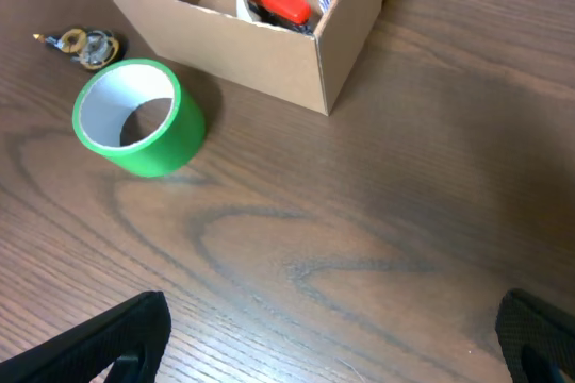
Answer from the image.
the green tape roll span across: 0.08m
